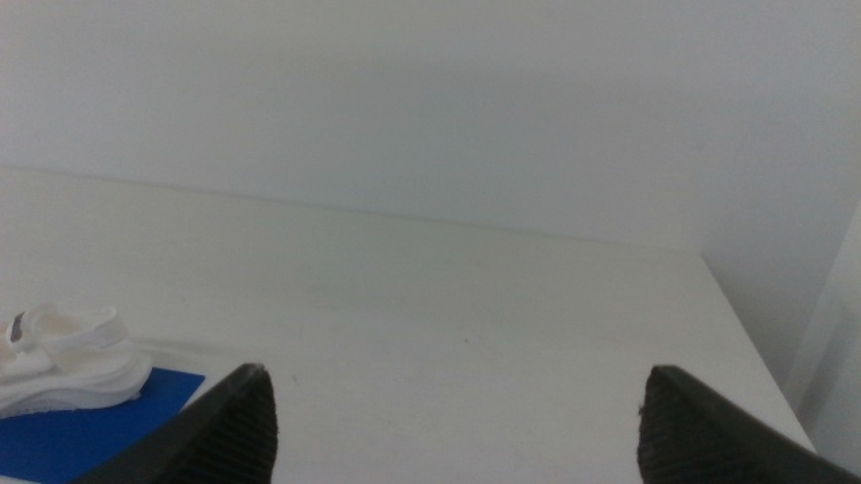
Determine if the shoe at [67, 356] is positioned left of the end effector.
yes
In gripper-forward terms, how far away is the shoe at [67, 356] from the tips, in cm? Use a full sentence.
Along the tool axis, the shoe at [67, 356] sits beyond the tool tip by 22.2 cm.
